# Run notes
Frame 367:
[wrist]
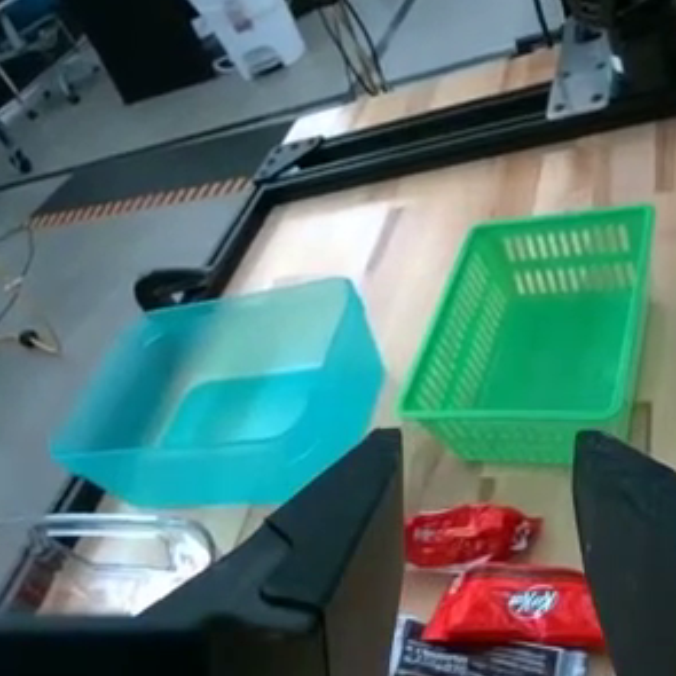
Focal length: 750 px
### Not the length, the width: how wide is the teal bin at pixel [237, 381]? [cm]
20.5 cm

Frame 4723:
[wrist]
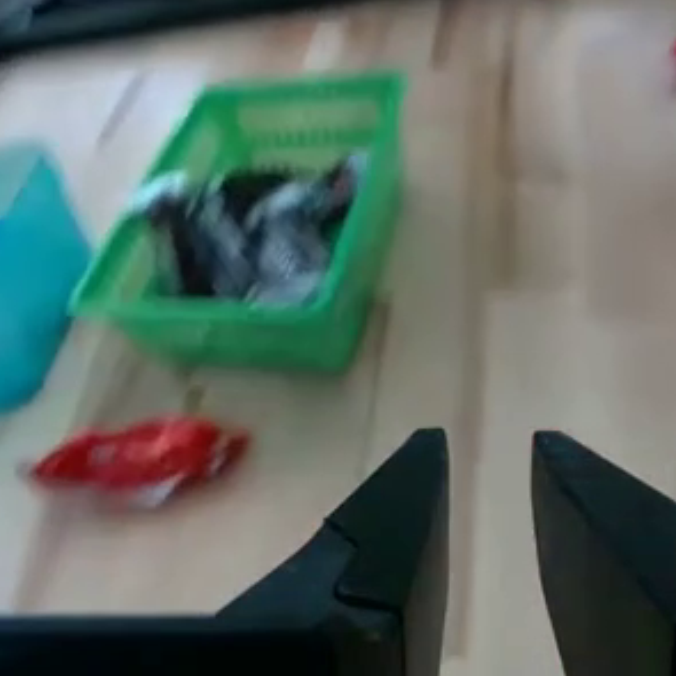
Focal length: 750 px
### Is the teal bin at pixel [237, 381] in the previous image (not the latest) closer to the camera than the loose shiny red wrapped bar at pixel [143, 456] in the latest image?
no

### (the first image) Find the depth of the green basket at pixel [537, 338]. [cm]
44.8 cm

